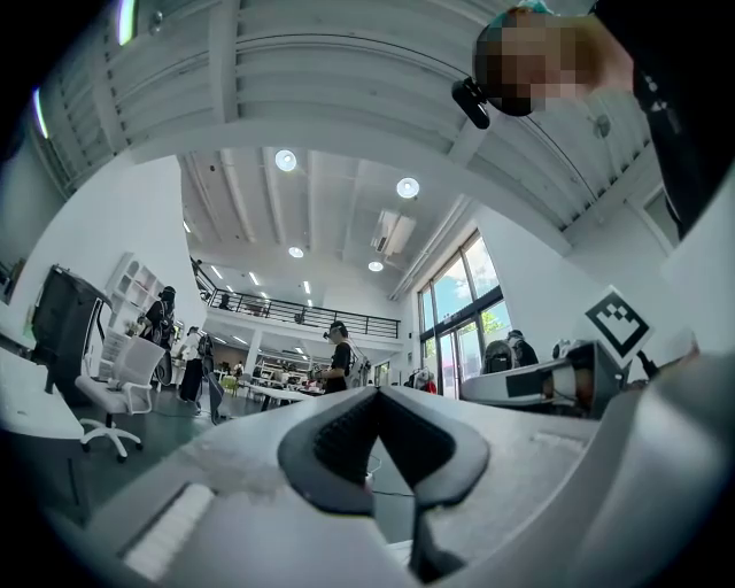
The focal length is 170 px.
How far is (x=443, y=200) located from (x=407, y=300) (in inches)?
155.73

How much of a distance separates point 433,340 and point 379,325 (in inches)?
94.40

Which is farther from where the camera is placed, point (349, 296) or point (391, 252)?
point (349, 296)

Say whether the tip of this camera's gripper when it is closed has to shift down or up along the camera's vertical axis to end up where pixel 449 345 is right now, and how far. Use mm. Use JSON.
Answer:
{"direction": "down", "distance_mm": 1206}

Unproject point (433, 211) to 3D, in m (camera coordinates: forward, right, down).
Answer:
(4.524, 1.740, -2.505)

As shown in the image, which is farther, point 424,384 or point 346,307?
point 346,307

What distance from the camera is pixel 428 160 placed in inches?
40.06

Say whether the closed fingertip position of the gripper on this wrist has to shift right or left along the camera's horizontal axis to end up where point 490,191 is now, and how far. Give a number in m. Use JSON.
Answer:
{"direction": "right", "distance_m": 0.971}

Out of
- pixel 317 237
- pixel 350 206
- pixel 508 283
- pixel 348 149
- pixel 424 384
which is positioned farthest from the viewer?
pixel 317 237

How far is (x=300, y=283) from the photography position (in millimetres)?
6922

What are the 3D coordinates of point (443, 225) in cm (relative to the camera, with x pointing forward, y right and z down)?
(419.9, 187.7, -194.1)

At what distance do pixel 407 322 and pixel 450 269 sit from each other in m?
2.618

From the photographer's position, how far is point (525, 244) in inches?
86.68

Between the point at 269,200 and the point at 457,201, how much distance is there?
6001 mm

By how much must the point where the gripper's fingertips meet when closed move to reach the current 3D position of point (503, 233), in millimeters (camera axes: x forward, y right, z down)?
(2558, 2427, -1270)

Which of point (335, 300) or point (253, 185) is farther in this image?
point (335, 300)

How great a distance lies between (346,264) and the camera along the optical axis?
7661 millimetres

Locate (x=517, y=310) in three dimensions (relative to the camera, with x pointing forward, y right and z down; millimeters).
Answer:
(2266, 2279, 189)

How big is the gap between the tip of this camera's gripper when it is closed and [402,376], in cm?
655.4

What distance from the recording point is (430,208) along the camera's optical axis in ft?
14.631

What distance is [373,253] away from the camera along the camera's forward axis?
6.807m

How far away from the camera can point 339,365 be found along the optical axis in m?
1.717

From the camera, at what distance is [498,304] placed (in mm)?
2974

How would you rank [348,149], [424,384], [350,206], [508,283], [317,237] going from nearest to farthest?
[348,149] → [508,283] → [424,384] → [350,206] → [317,237]

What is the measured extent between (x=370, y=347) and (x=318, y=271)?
12.726 feet

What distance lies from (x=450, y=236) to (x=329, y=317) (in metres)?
5.118

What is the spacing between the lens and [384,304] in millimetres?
7412
